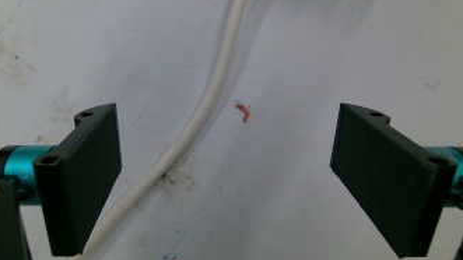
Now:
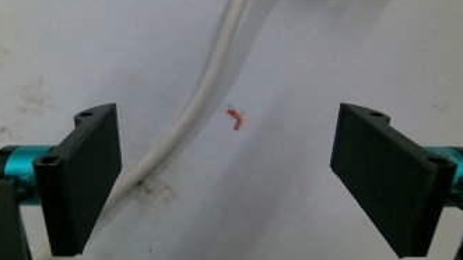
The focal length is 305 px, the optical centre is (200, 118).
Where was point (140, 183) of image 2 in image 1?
[164, 176]
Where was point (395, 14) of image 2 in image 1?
[387, 0]
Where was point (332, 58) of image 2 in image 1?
[328, 48]
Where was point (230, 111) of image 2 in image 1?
[237, 105]
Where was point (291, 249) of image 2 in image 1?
[300, 222]
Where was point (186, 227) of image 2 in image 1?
[208, 210]
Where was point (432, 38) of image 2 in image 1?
[424, 20]
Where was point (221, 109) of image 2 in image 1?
[230, 104]
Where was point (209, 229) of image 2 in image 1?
[227, 211]
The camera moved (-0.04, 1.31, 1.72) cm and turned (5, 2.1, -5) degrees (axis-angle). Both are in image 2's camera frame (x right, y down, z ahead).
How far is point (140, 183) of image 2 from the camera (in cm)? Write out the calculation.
In image 1: (164, 176)
Lens distortion: small
Corrected for the turn = (164, 176) rotated by (-5, -2.1, 5) degrees = (146, 201)
Disparity in y = 201 − 183 = 18 px
Pixels from centre = 201 − 118 = 83 px
Depth = (focal length × move down − pixels from centre × move ahead) / disparity = (305 × 1.31 − 83 × 1.72) / 18 = (399.55 − 142.76) / 18 = 256.79 / 18 = 14.3 cm
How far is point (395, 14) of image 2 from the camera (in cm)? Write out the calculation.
In image 1: (387, 0)
Lens distortion: small
Corrected for the turn = (387, 0) rotated by (-5, -2.1, 5) degrees = (375, 47)
Disparity in y = 47 − 14 = 33 px
Pixels from centre = 47 − 118 = -71 px
Depth = (focal length × move down − pixels from centre × move ahead) / disparity = (305 × 1.31 − (-71) × 1.72) / 33 = (399.55 − (-122.12)) / 33 = 521.67 / 33 = 15.8 cm
